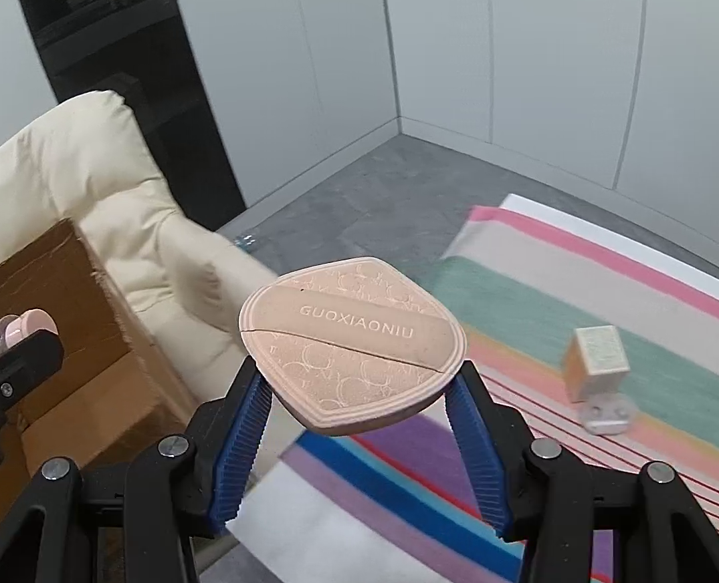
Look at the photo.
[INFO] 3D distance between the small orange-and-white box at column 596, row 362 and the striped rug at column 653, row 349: 12.1 cm
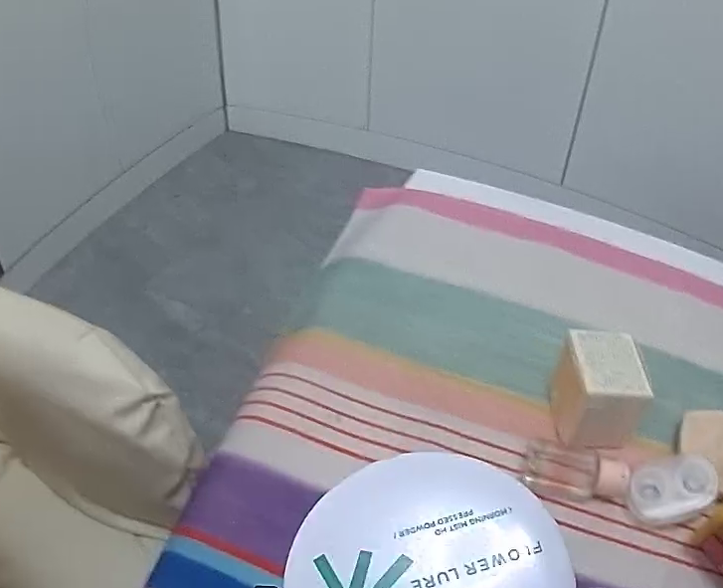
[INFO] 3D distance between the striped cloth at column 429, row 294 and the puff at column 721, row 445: 23.0 cm
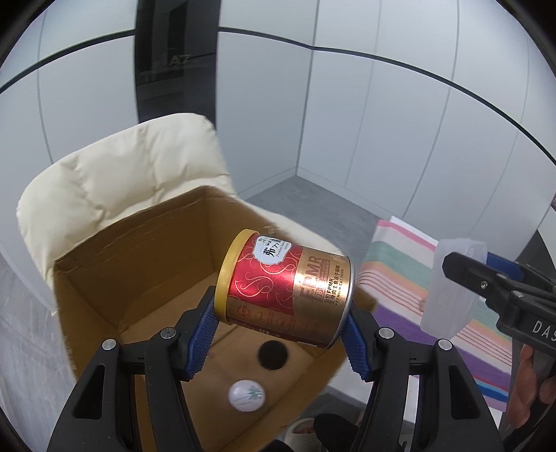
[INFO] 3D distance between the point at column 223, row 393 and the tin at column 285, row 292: 31.1 cm
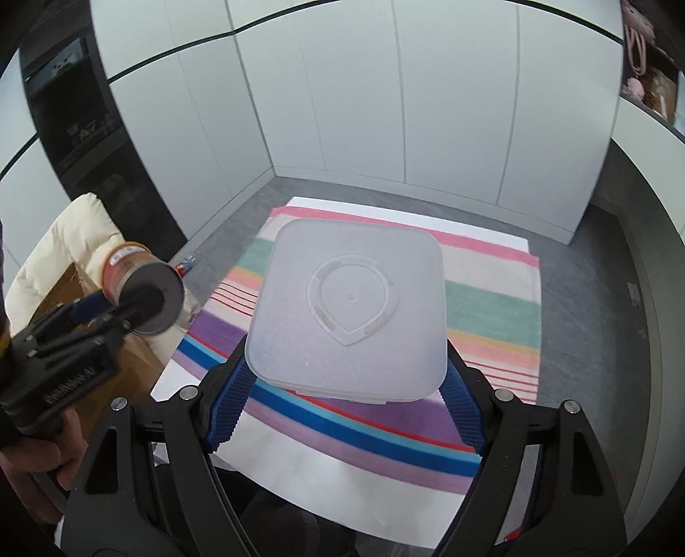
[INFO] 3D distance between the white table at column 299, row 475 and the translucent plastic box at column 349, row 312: 28.5 cm
